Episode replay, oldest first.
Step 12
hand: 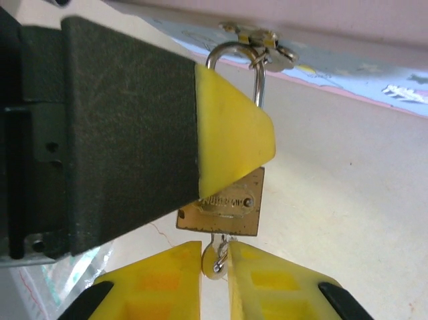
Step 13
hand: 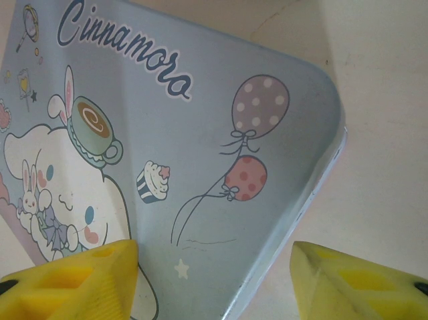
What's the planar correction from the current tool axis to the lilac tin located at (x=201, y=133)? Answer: Shift it 0 cm left and 4 cm up.
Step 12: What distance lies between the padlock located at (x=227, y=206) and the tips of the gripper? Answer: I'd put it at 2 cm.
